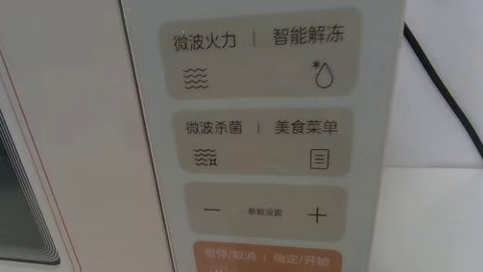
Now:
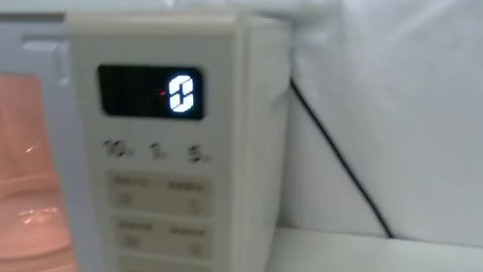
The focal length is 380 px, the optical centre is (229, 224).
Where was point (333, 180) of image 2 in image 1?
[418, 100]
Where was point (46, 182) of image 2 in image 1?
hidden
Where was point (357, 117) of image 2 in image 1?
[456, 7]
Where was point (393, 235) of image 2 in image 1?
out of view
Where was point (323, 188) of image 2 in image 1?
[404, 113]
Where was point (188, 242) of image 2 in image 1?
[306, 146]
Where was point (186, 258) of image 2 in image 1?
[301, 175]
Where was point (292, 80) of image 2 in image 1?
out of view
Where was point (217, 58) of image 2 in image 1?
out of view
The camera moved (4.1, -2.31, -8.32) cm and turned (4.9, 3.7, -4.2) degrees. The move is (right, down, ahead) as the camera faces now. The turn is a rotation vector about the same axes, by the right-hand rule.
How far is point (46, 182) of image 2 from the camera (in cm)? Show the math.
In image 1: hidden, so can't triangulate
Depth by eye: about 52.6 cm
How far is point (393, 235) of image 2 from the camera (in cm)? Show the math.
In image 1: out of view, so can't triangulate
Depth by eye: about 50.6 cm
